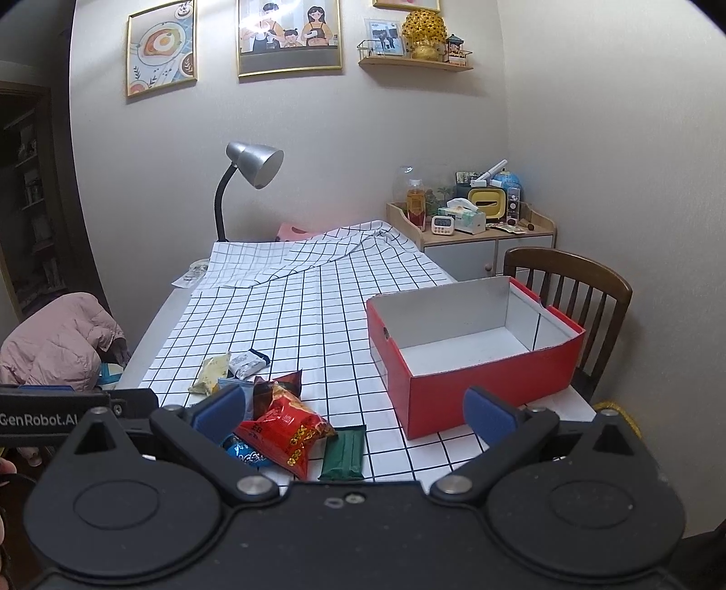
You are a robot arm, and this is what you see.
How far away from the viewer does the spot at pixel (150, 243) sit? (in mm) 1159 millimetres.
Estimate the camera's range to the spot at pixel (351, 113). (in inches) 44.7 inches.
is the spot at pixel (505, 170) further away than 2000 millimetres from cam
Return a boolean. False
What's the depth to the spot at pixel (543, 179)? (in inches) 45.5 inches.
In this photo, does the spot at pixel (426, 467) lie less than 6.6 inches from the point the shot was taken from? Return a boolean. False
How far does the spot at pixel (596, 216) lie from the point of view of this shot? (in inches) 36.9 inches.
